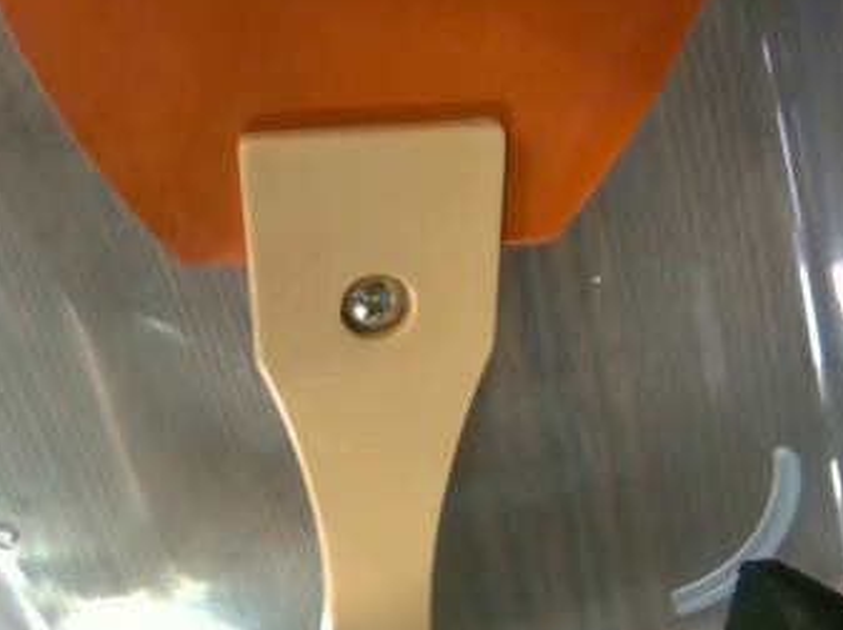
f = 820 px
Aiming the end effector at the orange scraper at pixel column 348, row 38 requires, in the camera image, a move up.
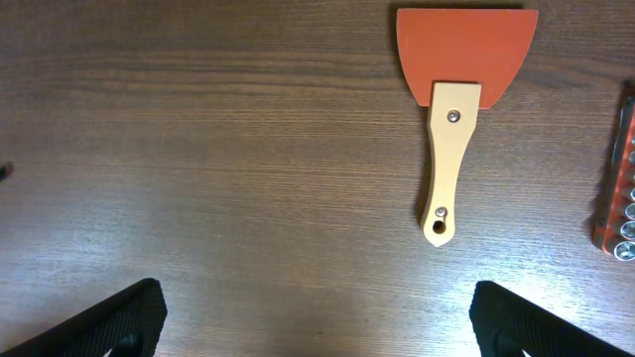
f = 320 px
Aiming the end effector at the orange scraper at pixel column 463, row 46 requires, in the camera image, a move up.
